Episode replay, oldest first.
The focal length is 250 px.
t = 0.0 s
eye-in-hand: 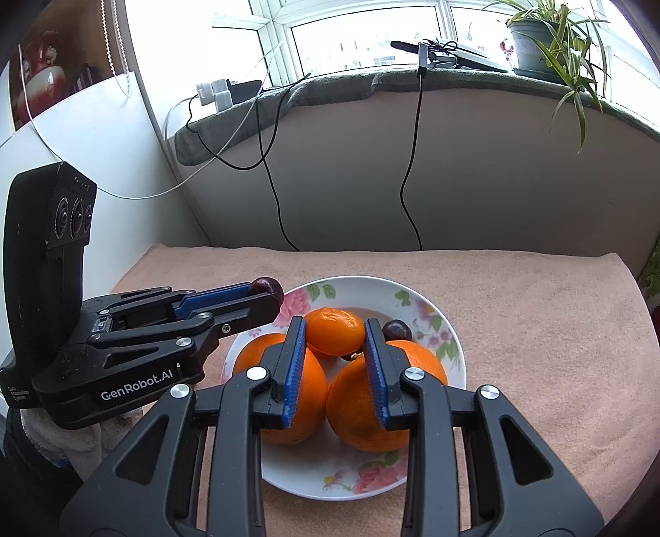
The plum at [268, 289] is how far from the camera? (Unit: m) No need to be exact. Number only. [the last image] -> 0.15
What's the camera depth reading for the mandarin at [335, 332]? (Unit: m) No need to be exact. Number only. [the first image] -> 0.11
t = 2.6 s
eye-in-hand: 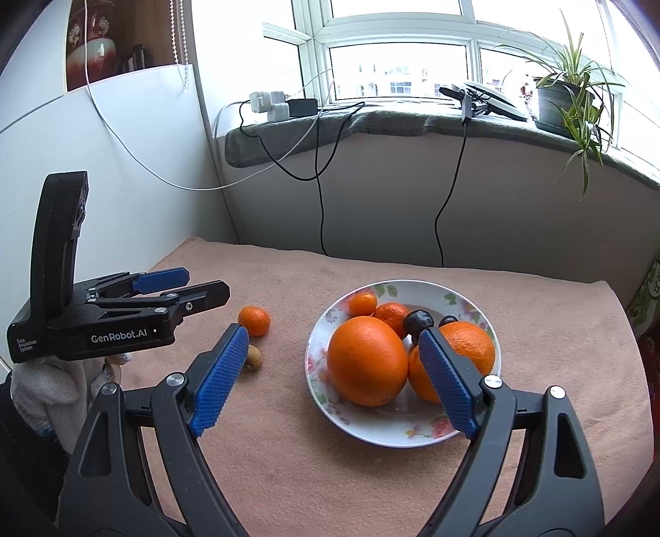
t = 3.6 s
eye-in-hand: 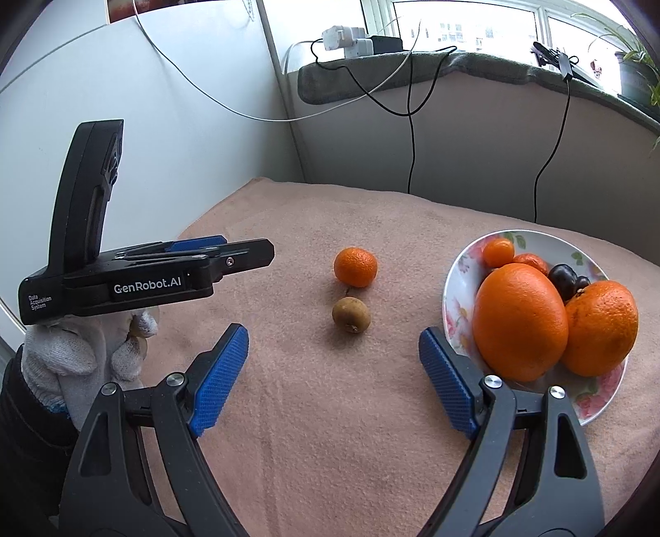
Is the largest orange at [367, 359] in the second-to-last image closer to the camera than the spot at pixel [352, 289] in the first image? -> yes
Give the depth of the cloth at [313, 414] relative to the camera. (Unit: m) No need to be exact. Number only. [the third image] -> 0.15
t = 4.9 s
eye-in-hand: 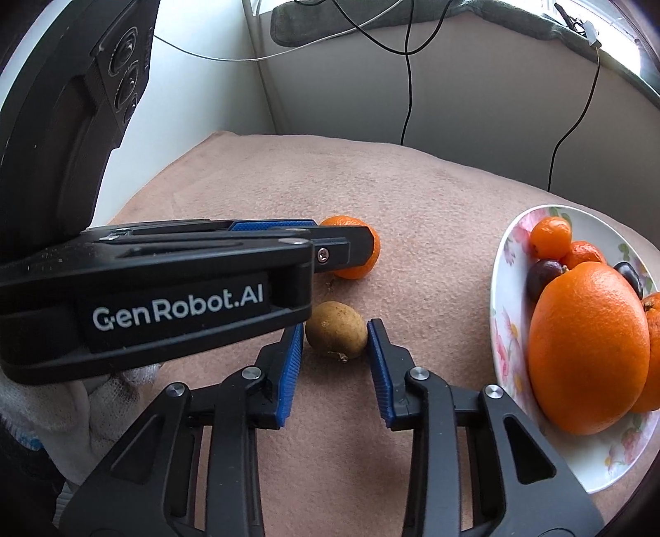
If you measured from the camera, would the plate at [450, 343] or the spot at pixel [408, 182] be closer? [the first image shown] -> plate at [450, 343]
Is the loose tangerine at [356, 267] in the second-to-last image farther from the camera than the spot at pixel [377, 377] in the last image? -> yes
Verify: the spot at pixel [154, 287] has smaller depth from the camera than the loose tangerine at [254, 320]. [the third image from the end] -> yes
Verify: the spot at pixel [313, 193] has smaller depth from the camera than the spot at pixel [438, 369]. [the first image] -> no
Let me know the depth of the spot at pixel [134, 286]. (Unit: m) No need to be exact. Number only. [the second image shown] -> 0.18
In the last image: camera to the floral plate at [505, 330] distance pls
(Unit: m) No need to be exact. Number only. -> 0.09
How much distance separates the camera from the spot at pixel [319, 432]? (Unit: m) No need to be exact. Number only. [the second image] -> 0.18
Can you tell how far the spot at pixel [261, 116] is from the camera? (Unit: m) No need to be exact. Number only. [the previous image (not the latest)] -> 0.43
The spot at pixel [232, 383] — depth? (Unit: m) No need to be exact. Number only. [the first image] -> 0.07
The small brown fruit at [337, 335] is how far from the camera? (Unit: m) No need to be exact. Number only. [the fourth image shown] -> 0.11
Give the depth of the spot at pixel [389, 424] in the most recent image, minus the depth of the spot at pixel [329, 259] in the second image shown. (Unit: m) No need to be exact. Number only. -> -0.32
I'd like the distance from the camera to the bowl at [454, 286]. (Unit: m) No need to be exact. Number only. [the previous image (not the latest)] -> 0.17
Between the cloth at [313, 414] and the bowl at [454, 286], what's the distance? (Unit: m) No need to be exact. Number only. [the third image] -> 0.13
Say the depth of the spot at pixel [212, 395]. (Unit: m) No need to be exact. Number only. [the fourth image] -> 0.07
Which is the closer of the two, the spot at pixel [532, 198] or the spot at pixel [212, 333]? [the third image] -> spot at pixel [212, 333]
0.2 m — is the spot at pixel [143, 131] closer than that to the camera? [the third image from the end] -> no
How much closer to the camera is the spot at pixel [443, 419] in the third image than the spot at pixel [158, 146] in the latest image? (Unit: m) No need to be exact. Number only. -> 0.13
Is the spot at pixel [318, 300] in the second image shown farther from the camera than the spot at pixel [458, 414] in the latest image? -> yes
